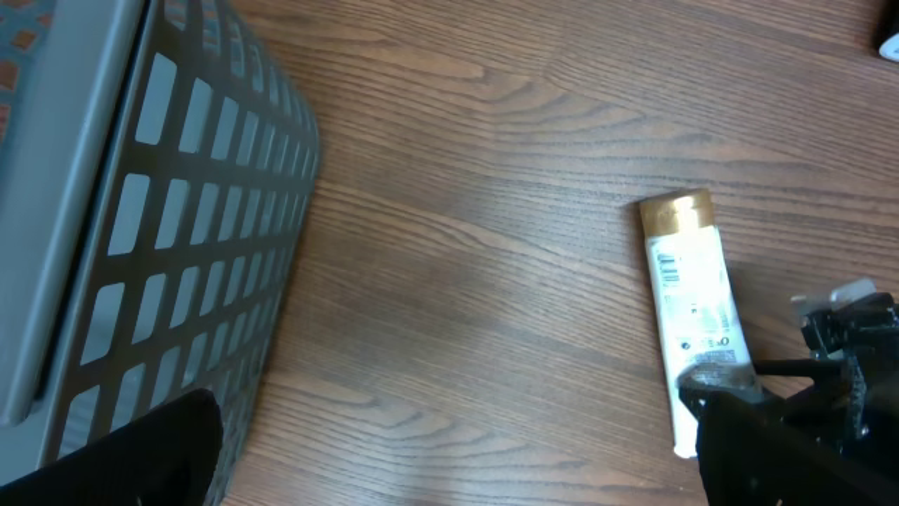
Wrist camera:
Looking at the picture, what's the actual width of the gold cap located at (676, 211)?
2.8 cm, roughly.
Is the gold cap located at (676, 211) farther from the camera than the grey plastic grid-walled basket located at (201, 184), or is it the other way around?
The gold cap is deeper.
